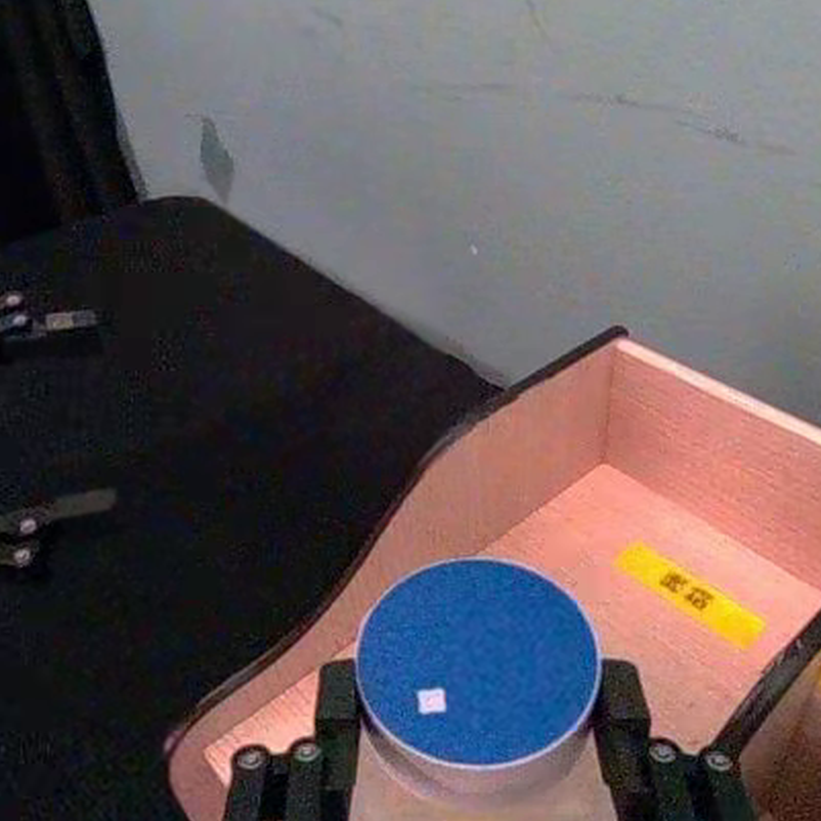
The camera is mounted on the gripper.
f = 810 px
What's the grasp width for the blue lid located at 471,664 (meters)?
Around 0.044 m across.
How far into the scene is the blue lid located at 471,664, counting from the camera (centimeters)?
14.6 cm.
